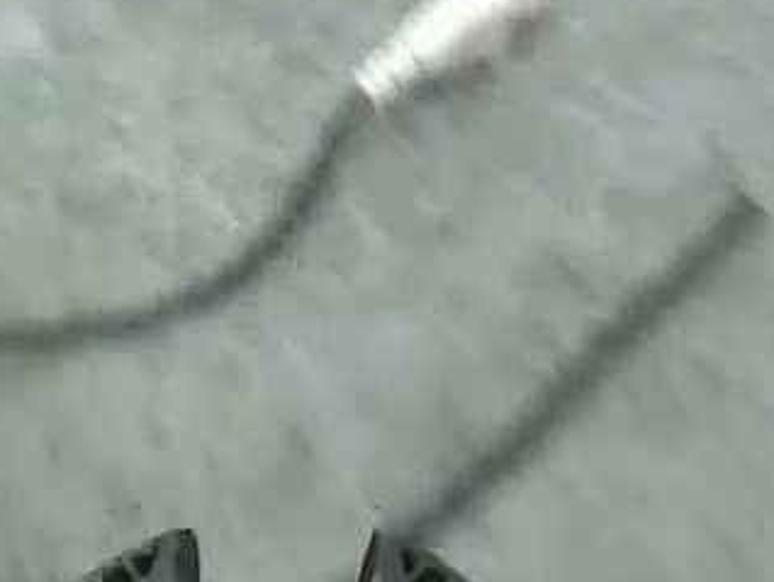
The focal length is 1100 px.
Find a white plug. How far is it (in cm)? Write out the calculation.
Pixel: (461, 28)
Edges: (426, 1), (488, 62)
Apparent size = √((488 − 426)² + (62 − 1)²) = 87 px
Physical size ≈ 2.2 cm
Distance = focal length × physical size ÷ apparent size = 1100 × 2.2 ÷ 87 = 27.8 cm
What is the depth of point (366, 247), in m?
0.26
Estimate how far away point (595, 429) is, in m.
0.24
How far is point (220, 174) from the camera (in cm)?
27.0
